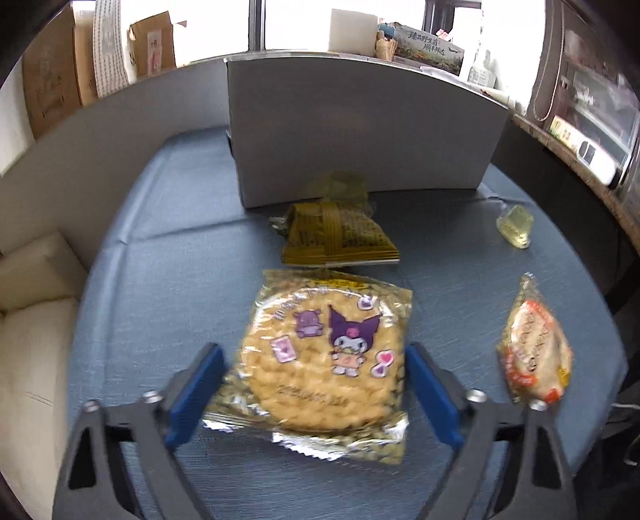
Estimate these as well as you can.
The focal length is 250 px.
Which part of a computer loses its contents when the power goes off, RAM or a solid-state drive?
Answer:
RAM
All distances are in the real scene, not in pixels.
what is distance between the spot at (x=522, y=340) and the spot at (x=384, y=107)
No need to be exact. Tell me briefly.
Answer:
I'd say 189 millimeters.
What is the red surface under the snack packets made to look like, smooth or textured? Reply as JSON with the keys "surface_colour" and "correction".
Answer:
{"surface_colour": "blue", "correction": "The surface under the packets is blue-grey, not red, and it looks finely textured."}
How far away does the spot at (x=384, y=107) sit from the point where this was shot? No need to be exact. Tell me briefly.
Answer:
Its depth is about 149 millimeters.
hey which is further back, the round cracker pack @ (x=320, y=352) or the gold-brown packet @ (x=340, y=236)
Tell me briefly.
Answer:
The gold-brown packet is the farther one.
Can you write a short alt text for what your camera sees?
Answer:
A gripper reaches toward a wrapped round cracker with a cartoon character on it, with other small packets nearby.
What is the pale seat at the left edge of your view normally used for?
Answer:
Sitting on
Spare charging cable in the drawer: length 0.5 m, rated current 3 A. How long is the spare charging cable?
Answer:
0.5 m
